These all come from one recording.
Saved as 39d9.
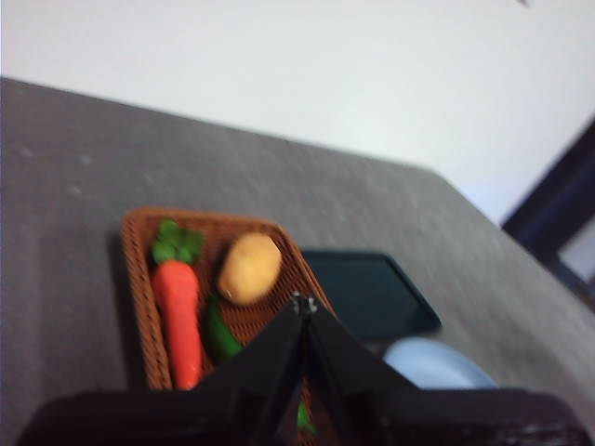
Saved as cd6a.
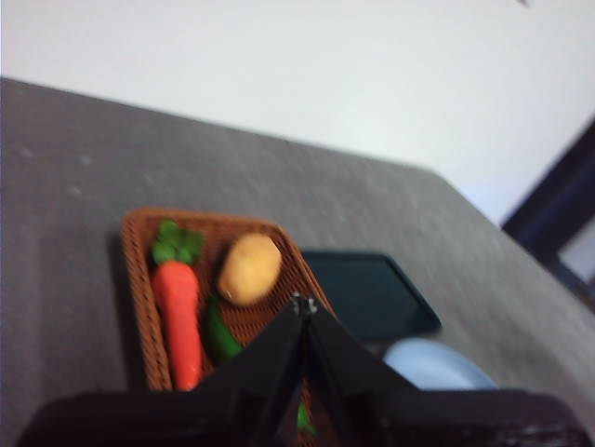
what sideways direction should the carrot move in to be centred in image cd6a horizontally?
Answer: Right
